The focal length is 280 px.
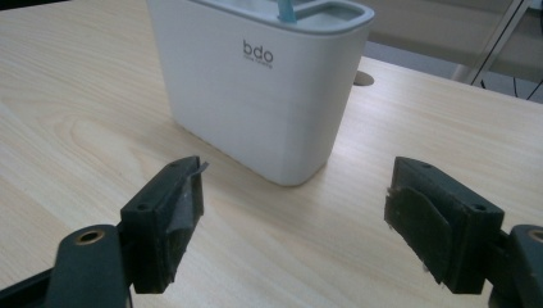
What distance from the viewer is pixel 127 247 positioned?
0.213 ft

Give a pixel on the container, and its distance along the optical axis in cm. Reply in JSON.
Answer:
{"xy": [256, 82], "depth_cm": 16.0}

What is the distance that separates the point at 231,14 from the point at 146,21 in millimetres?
406

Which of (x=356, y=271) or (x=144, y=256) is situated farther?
(x=356, y=271)

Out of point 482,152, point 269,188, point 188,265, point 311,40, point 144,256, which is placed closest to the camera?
point 144,256

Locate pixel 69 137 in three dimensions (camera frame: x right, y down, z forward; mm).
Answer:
(-167, -13, 229)

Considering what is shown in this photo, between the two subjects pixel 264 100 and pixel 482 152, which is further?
pixel 482 152

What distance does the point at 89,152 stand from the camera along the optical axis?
0.715 ft

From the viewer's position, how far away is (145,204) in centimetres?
6.7

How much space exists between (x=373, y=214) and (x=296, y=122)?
8.8 cm

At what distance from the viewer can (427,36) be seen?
1.354 m

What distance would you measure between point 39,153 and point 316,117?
0.213 metres

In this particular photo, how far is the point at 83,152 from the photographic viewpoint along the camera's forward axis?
0.714 feet

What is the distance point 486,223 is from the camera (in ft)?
0.212

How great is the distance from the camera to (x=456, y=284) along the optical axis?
0.069 m

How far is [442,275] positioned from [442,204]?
0.018 metres

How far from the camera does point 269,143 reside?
0.183m

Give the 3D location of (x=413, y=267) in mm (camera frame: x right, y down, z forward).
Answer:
(85, 68, 166)
